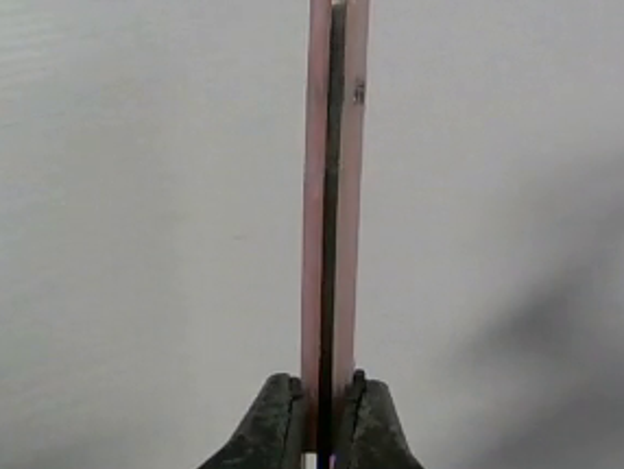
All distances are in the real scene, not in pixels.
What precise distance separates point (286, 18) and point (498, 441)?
198 mm

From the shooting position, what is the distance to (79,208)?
0.848 feet

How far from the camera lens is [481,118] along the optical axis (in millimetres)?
368

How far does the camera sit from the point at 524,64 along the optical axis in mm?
387

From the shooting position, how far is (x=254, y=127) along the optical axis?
0.297 meters

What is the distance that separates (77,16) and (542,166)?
22.1 cm

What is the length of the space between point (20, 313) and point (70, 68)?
0.239 ft

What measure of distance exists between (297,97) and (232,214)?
51mm

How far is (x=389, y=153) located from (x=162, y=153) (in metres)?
0.097

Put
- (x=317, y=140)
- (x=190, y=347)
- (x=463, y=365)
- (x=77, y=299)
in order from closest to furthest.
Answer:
1. (x=317, y=140)
2. (x=77, y=299)
3. (x=190, y=347)
4. (x=463, y=365)

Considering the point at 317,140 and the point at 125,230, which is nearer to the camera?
the point at 317,140

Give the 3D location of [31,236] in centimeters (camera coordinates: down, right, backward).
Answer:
(0.1, -8.0, -25.0)

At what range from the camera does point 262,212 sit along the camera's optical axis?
11.74 inches

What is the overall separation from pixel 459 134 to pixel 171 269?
146 mm

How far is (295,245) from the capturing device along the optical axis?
1.002 feet

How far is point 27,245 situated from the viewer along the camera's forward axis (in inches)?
9.79

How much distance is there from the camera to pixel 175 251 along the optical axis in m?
0.277

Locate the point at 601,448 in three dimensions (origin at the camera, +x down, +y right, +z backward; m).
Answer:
(0.107, 0.145, -0.414)

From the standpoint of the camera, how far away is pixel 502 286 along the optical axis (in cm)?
37.3

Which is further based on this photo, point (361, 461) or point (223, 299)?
point (223, 299)

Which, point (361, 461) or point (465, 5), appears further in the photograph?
point (465, 5)

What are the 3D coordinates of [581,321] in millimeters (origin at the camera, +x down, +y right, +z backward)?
(42, 131, -407)

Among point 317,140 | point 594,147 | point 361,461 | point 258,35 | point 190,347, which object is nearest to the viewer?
point 361,461
